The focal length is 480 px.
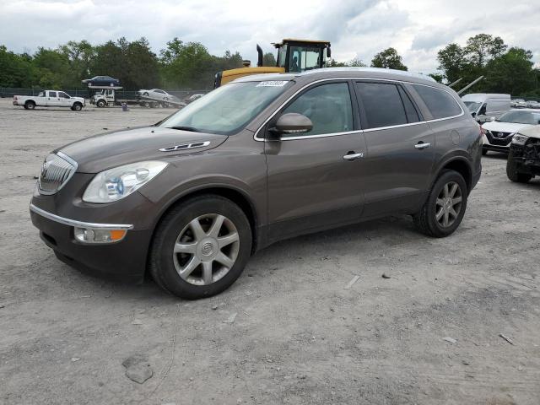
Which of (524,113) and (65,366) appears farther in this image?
(524,113)

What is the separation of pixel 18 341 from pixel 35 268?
127 centimetres

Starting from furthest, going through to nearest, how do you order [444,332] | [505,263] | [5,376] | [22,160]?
[22,160] > [505,263] > [444,332] > [5,376]

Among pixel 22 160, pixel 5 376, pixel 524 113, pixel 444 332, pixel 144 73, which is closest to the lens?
pixel 5 376

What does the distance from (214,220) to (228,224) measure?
13 centimetres

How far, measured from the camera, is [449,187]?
5410mm

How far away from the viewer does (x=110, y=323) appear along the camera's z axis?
328cm

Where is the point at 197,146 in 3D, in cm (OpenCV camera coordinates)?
(-55, -43, 365)

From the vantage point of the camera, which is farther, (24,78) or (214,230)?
(24,78)

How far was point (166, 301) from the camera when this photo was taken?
11.9 feet

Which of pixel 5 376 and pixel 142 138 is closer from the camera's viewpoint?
pixel 5 376

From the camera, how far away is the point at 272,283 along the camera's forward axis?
13.3ft

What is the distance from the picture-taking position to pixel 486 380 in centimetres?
276

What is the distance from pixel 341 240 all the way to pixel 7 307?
3.26m

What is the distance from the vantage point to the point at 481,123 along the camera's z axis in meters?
16.3

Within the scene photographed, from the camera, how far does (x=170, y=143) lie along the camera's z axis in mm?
3666

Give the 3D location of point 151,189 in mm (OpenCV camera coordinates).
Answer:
(-826, -91, 3311)

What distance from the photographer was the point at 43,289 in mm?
3754

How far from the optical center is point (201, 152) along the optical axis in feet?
11.8

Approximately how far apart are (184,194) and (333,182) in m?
1.47

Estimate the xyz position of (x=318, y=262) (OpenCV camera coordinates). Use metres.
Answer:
(0.47, 0.58, 4.57)

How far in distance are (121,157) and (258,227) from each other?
1209mm

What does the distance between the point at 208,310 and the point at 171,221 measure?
0.72 m
